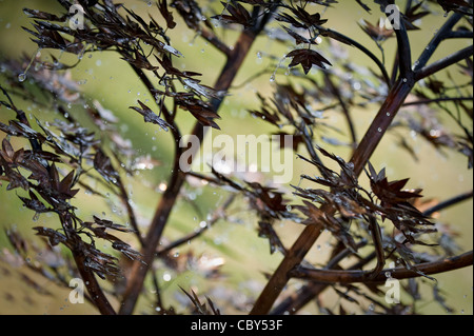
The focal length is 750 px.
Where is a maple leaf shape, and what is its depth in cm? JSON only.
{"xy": [307, 59], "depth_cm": 97.6}
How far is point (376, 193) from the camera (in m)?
0.94
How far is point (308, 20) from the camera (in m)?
0.97
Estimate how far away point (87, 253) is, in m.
1.02
